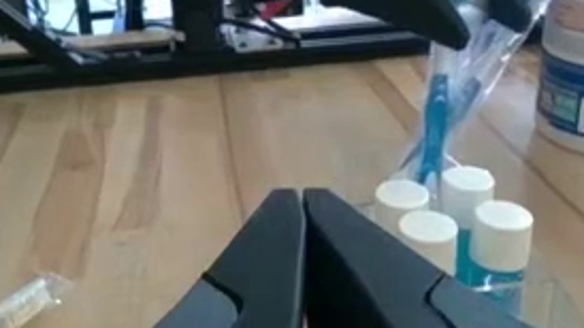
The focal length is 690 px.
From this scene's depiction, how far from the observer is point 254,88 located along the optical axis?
667 millimetres

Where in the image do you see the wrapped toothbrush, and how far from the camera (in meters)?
(448,58), 0.330 meters

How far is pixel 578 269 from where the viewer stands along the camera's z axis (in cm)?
40.6

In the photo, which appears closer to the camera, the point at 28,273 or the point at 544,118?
the point at 28,273

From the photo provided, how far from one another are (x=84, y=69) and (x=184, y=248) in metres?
0.32

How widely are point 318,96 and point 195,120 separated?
0.12 metres

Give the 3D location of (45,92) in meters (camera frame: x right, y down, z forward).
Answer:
(-0.249, -0.072, 0.682)

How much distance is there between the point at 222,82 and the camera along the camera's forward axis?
68.8 centimetres

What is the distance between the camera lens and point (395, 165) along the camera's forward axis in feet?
1.71

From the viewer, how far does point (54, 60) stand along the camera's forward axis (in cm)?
67.8

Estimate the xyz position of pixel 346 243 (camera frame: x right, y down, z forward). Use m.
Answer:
(0.006, 0.010, 0.086)

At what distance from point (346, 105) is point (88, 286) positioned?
30.2cm

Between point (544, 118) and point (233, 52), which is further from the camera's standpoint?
point (233, 52)

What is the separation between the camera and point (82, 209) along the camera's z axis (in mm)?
475

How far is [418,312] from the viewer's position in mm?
70

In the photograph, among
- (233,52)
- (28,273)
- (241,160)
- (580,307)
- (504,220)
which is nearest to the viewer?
(504,220)

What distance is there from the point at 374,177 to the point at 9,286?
0.832ft

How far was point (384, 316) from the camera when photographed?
0.228 ft
